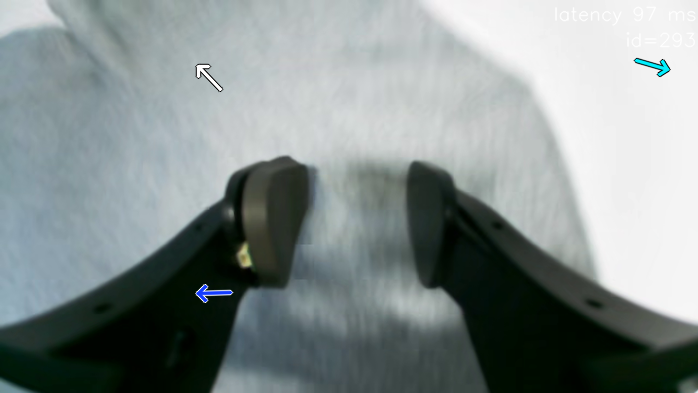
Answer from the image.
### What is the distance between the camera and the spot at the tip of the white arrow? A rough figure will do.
17 cm

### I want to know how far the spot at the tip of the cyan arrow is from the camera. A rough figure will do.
12 cm

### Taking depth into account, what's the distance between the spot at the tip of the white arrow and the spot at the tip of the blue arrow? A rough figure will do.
15 cm

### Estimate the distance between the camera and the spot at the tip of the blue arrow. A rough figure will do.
7 cm

